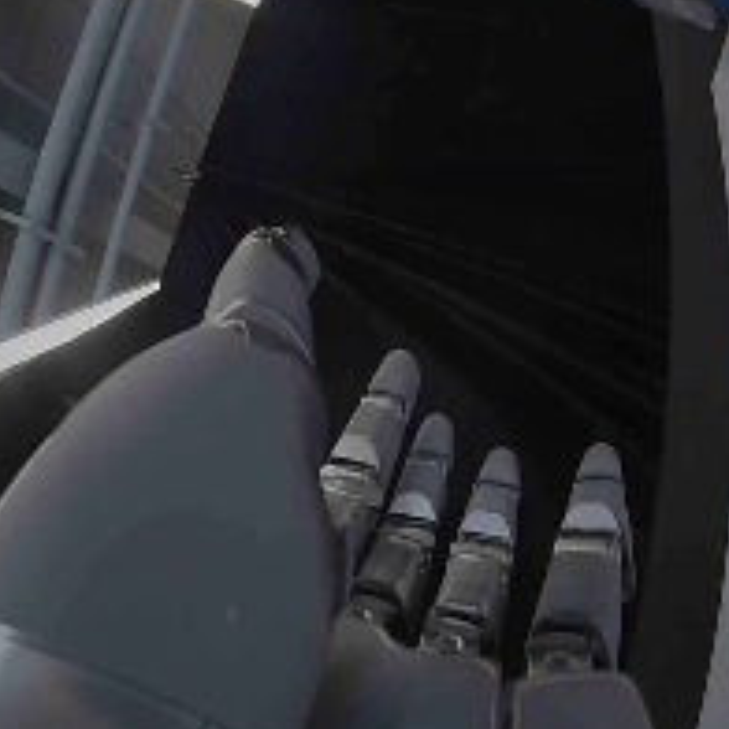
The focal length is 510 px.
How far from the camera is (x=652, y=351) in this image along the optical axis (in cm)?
106.5

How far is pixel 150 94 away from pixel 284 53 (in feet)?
5.08

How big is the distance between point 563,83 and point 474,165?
0.936 ft

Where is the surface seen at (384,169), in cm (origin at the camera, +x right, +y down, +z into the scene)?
(6.6, -42.7, 134.5)

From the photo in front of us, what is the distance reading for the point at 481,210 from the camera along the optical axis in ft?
4.10

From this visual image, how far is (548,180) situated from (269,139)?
82.3 centimetres

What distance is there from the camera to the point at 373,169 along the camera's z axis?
4.448ft

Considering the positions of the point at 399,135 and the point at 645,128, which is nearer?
the point at 645,128

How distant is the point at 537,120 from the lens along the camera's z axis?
119.4cm

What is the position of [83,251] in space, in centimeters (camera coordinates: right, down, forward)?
(-151.9, -49.4, 239.2)

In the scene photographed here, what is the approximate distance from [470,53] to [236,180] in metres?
0.76

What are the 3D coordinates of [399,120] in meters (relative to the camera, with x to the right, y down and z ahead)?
(0.114, -0.538, 1.341)

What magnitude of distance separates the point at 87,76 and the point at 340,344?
2.00 metres

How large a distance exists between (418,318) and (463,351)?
0.12 metres

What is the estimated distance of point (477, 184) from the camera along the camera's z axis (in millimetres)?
1257

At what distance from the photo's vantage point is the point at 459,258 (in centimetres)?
124.6

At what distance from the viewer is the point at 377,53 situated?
4.512 ft

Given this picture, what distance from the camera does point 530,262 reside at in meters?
1.20

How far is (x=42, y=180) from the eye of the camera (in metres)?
2.04
